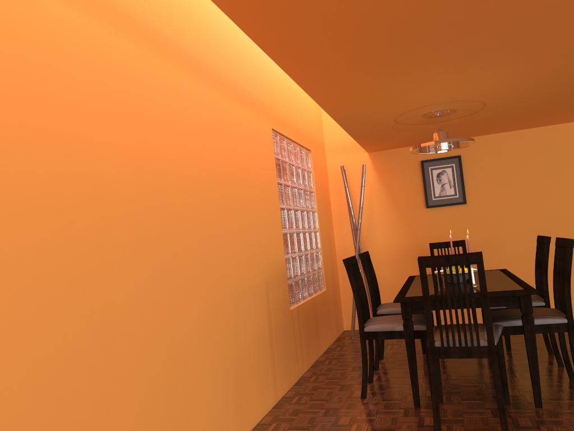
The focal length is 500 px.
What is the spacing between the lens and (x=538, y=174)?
4427mm

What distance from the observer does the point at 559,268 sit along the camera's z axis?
2.73 m

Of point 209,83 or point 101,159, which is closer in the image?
point 101,159

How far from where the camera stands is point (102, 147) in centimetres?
164

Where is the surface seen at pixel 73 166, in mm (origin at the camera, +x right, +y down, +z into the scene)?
(-643, -148, 1499)

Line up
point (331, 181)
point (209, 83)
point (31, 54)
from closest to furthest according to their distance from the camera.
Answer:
point (31, 54)
point (209, 83)
point (331, 181)

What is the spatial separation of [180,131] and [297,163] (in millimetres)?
1925

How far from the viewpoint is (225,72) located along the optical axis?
2731mm

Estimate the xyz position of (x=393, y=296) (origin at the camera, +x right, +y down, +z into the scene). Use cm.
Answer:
(102, 78, 479)

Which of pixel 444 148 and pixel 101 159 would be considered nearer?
pixel 101 159

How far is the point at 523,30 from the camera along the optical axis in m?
2.09

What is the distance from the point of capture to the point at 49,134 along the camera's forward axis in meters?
1.42

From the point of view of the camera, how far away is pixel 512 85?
2.94 metres

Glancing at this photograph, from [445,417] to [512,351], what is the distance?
1354 millimetres

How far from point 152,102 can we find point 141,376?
3.38 ft

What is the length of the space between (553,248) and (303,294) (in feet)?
7.66

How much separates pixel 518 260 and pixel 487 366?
62.7 inches

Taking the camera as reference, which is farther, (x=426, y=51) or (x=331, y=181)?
(x=331, y=181)

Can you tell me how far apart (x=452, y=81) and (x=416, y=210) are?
215 centimetres

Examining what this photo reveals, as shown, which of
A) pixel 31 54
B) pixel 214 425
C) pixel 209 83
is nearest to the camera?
pixel 31 54

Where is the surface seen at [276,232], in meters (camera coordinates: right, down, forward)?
(-0.07, 0.11, 3.25)

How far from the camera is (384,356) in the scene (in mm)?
3727

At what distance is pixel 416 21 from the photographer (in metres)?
1.90
